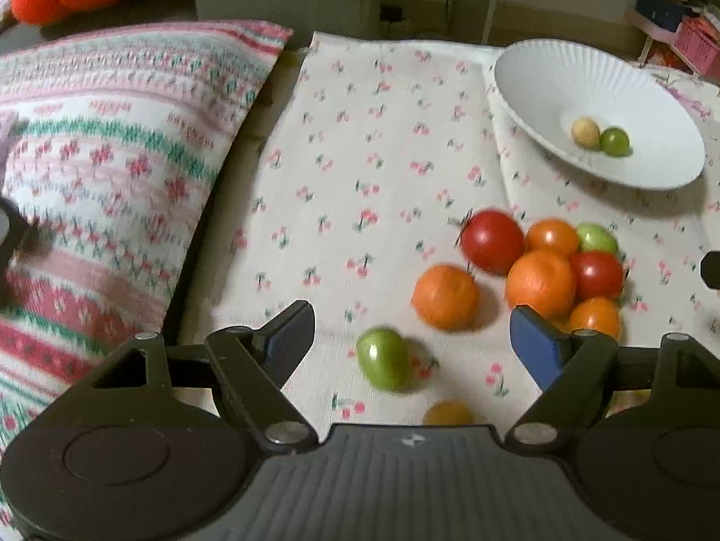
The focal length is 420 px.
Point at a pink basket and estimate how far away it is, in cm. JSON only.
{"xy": [714, 63], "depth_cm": 93.6}
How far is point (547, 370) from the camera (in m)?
0.10
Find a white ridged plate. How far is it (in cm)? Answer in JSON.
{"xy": [551, 83], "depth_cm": 38.5}
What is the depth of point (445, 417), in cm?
18.3
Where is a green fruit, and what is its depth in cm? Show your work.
Position in the image: (382, 353)
Endpoints: (360, 366), (409, 353)
Size in the image = sqrt((409 - 360)^2 + (366 - 353)^2) = 51 px
Physical size ≈ 2.5 cm
Distance = focal length * physical size / size in the image = 420 * 2.5 / 51 = 20.6 cm
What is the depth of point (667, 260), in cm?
28.2
